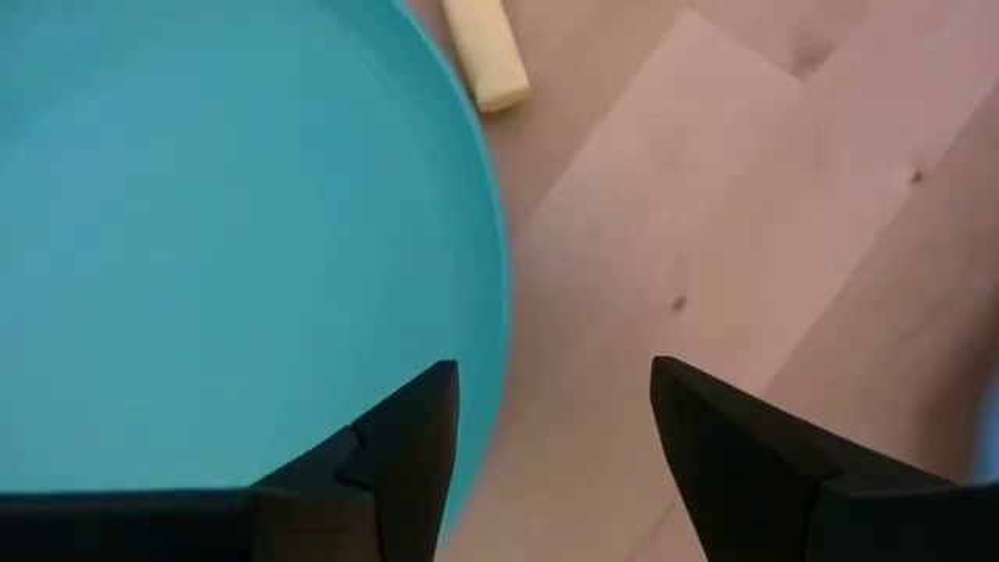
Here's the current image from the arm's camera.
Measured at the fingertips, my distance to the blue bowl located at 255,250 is 12 cm.
